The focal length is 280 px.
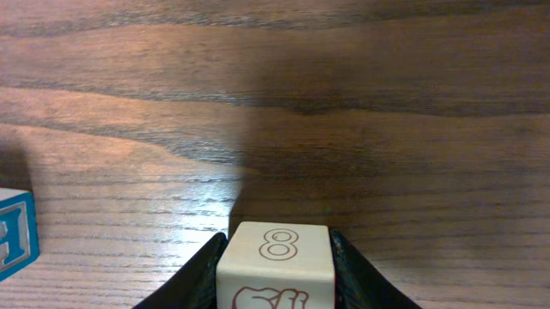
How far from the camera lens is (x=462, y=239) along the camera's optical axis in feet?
0.298

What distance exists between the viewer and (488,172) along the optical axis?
0.086m

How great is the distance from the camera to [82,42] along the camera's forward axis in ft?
0.314

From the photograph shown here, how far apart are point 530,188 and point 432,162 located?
0.030 metres

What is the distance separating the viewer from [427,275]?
9.4 cm

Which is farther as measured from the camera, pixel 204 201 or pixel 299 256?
pixel 204 201

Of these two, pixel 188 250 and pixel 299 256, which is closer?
pixel 299 256

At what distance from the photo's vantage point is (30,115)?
0.338 feet

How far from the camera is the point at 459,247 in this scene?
0.091 meters

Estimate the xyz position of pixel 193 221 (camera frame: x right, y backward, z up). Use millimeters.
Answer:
(-29, -102, -25)

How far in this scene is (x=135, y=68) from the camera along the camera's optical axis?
0.095m

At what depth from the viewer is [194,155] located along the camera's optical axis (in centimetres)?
9.7

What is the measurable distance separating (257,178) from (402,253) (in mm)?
56

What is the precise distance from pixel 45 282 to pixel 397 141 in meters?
0.149

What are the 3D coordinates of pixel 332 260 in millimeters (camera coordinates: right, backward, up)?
(17, -78, -30)

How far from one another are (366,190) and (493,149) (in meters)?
0.040
